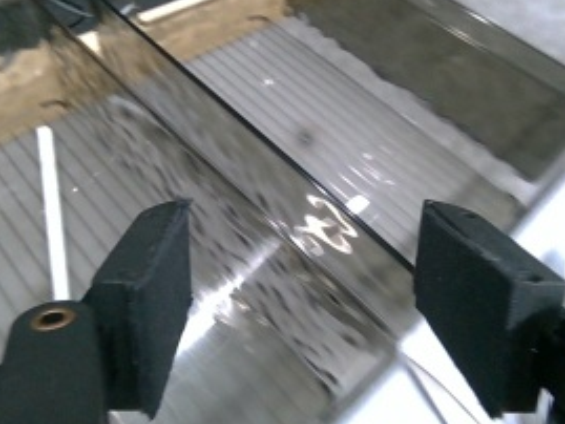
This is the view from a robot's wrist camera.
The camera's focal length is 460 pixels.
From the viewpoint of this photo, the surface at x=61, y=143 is 27.4 cm away.
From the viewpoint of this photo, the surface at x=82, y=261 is 23.3 cm away.
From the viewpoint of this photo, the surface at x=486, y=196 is 30.0 cm away.
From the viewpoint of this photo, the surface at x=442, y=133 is 32.2 cm away.
